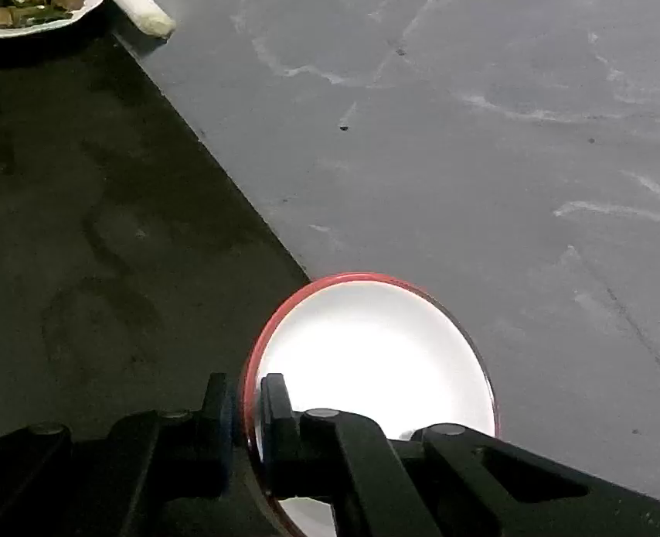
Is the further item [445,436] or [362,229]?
[362,229]

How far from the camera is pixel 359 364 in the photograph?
193mm

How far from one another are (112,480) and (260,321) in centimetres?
25.2

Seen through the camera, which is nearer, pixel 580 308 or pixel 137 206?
pixel 580 308

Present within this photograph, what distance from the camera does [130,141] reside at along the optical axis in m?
0.35

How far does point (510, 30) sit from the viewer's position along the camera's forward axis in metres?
0.24

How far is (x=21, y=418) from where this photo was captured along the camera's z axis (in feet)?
0.74

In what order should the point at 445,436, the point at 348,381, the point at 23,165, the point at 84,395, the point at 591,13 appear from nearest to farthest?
1. the point at 445,436
2. the point at 348,381
3. the point at 591,13
4. the point at 84,395
5. the point at 23,165

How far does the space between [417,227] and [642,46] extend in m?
0.15

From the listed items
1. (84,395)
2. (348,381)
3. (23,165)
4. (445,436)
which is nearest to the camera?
(445,436)

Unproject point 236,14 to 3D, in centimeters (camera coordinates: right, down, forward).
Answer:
(-5.6, -16.0, 33.5)

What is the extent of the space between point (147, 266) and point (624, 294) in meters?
0.25

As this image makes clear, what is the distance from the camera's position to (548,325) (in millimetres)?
284

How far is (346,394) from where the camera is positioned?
191 mm

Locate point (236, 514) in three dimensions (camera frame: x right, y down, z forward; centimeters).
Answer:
(-4.2, 11.8, 25.6)

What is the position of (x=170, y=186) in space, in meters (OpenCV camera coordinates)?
(-0.099, -0.051, 0.350)

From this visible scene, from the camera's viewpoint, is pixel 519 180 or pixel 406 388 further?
pixel 519 180

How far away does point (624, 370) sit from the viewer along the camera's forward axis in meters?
0.26

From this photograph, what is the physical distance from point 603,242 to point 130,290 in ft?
0.79

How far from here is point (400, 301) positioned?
0.629 feet

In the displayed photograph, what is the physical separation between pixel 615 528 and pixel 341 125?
11.03 inches

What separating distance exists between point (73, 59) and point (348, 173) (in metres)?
0.22

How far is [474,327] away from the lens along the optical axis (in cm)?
31.2
